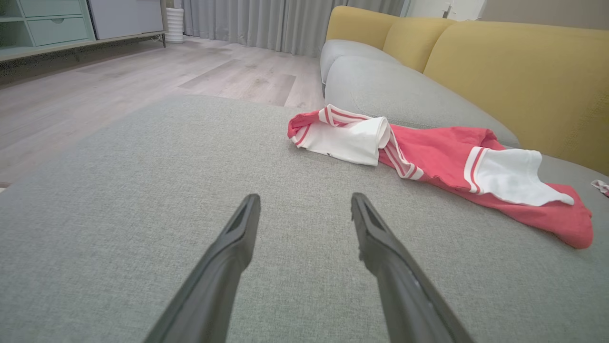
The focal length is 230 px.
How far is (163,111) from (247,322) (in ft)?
1.178

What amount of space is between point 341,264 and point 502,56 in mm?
1159

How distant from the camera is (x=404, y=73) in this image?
1.128 meters

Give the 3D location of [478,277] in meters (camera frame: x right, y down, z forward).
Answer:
(0.156, 0.087, 0.203)

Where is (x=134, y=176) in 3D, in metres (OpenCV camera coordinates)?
(-0.178, -0.005, 0.239)

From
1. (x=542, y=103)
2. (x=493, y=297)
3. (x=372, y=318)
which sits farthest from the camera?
(x=542, y=103)

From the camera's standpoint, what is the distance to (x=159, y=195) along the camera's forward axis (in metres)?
0.223

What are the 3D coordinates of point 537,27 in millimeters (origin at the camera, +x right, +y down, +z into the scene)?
(856, -566, 792)

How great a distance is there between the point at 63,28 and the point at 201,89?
0.960 m

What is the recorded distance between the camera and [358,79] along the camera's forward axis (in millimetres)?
921

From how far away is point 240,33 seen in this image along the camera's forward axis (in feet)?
11.097

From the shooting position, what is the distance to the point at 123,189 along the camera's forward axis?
8.83 inches

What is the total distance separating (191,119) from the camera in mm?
357

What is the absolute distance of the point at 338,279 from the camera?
18.6cm

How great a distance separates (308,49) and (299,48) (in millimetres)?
137

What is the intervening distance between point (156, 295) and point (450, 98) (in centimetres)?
99.8

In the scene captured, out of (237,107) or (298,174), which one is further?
(237,107)

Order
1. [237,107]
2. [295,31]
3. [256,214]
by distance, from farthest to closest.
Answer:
[295,31], [237,107], [256,214]

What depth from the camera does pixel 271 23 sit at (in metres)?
3.280

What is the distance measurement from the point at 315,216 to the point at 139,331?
0.158 m

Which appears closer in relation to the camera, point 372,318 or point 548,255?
point 372,318

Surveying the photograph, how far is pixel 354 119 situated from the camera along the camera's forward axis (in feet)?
0.996

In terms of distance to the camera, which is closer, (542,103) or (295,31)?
(542,103)
